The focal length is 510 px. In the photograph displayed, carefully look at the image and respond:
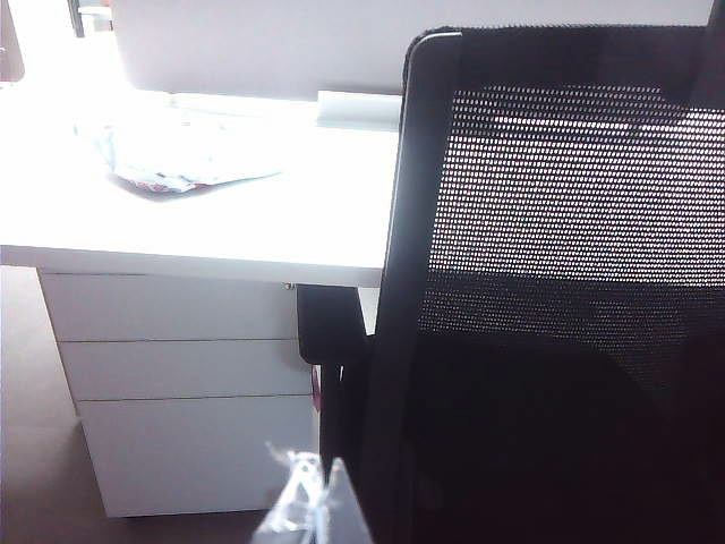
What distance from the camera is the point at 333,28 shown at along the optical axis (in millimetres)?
1037

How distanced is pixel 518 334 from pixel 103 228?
44.8cm

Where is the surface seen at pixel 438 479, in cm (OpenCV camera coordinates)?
(7.2, 22.3, 55.6)

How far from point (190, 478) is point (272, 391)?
0.298 m

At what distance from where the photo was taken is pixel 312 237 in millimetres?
576

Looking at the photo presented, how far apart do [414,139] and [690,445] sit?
0.446m

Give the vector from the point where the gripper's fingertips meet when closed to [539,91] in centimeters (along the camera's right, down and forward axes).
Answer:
(11.5, -15.3, 23.2)

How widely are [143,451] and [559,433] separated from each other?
0.816 metres

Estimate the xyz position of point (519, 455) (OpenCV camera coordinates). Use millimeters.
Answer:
(153, 189, 538)

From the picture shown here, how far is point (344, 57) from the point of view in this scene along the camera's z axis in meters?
1.064

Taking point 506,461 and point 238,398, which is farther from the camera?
point 238,398

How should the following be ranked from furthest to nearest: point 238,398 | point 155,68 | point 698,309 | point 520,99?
point 155,68
point 238,398
point 698,309
point 520,99

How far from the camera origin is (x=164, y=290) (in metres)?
0.818

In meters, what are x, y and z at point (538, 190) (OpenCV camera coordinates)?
(0.123, -0.061, 0.380)

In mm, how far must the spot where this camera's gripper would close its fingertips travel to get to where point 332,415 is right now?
509

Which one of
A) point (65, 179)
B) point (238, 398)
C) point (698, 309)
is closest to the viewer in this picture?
point (698, 309)

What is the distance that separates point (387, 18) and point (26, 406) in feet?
4.417

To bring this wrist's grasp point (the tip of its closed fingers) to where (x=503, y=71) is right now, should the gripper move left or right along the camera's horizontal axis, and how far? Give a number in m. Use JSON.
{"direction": "right", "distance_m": 0.091}

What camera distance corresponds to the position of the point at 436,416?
0.510 metres

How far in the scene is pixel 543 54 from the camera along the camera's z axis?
313mm

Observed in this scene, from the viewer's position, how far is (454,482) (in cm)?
55.8

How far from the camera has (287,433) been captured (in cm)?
98.0

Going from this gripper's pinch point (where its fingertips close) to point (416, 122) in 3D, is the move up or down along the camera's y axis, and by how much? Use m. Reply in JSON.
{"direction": "up", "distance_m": 0.139}

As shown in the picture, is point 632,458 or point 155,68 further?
point 155,68

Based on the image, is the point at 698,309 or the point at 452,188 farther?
the point at 698,309

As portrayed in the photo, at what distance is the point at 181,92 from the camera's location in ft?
3.665

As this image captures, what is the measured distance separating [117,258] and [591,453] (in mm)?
529
